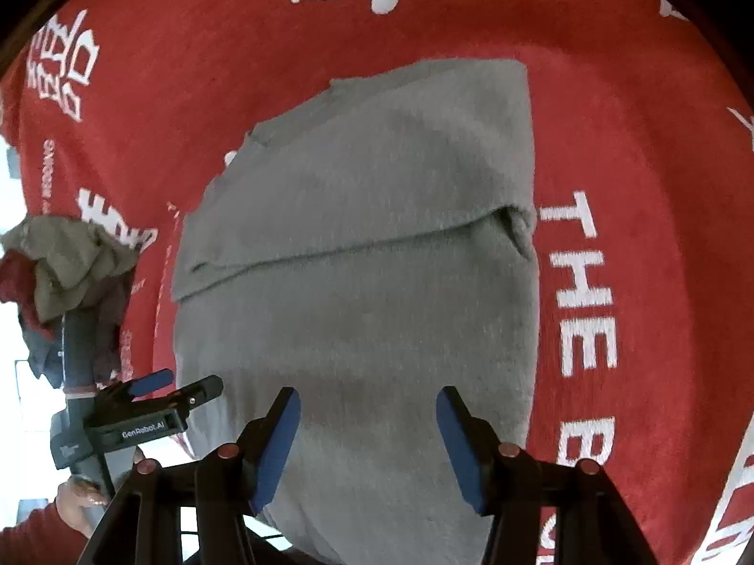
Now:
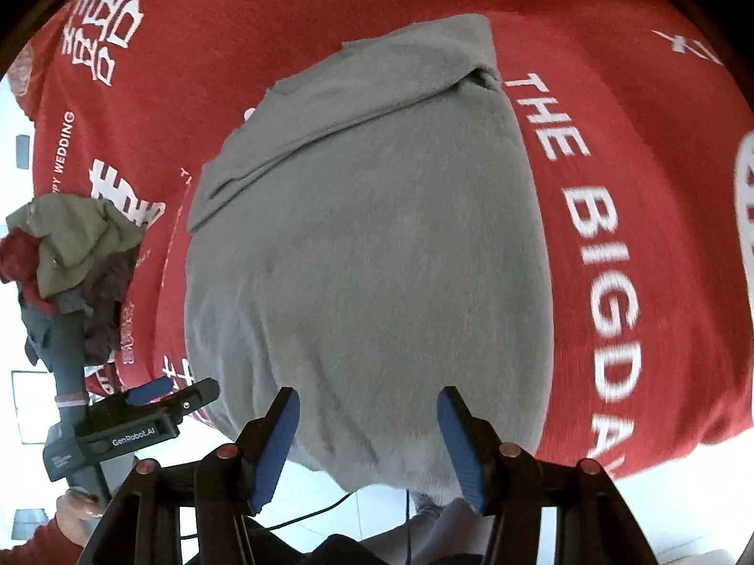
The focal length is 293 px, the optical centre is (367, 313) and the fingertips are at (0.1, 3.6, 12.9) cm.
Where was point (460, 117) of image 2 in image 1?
[466, 289]
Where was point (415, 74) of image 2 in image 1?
[415, 183]
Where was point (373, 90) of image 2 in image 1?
[360, 201]
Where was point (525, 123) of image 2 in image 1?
[551, 309]
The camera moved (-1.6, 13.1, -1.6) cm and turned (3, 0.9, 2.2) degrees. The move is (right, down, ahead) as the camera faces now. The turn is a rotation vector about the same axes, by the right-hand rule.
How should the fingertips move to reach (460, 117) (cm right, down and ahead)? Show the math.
Same point in image 1: (466, 289)
Lens distortion: too large to triangulate
Estimated depth ~ 16.2 cm
Right of the camera ~ 6.5 cm
Down from the camera ~ -13.7 cm
From the fingertips = (right, down, depth) - fingertips = (6.5, -13.7, 16.2) - (0.1, 3.6, 12.9) = (6.4, -17.3, 3.3) cm
Would closing now pinch that exact spot? no
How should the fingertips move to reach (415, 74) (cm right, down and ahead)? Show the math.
Same point in image 1: (415, 183)
Lens distortion: too large to triangulate
Estimated depth ~ 17.7 cm
Right of the camera ~ 3.9 cm
Down from the camera ~ -19.7 cm
From the fingertips = (right, down, depth) - fingertips = (3.9, -19.7, 17.7) - (0.1, 3.6, 12.9) = (3.8, -23.3, 4.8) cm
Would closing now pinch that exact spot? no
